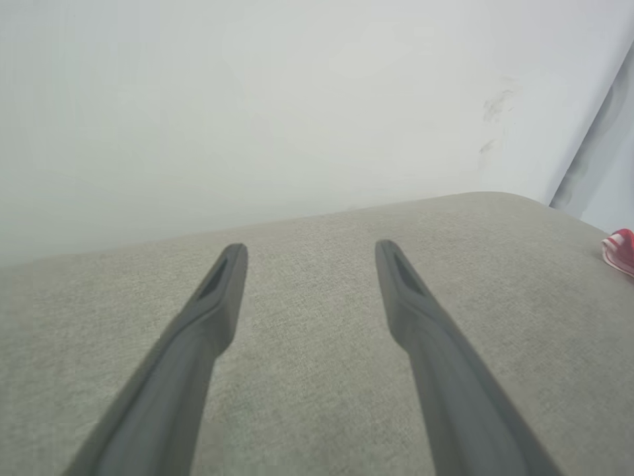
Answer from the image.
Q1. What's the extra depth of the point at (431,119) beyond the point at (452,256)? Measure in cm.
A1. 28.4 cm

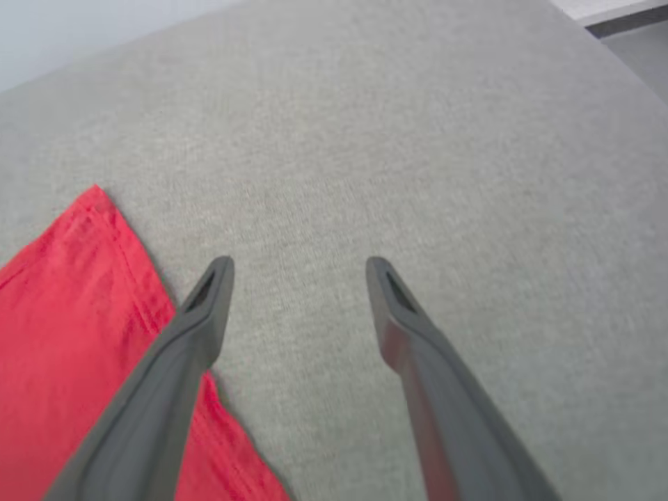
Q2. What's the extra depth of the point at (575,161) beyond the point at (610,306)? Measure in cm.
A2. 3.6 cm

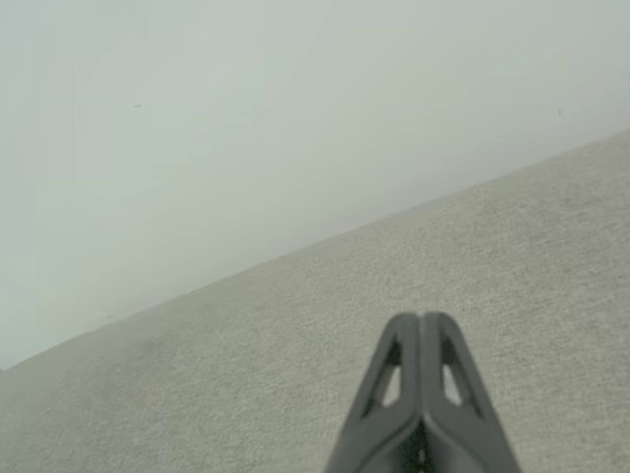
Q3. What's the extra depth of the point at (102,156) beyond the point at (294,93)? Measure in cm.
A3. 10.5 cm

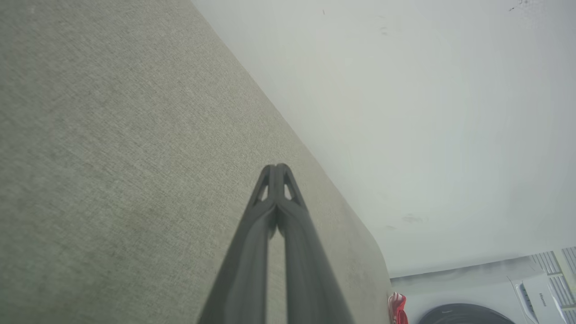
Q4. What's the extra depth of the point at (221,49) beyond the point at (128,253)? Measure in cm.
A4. 21.4 cm

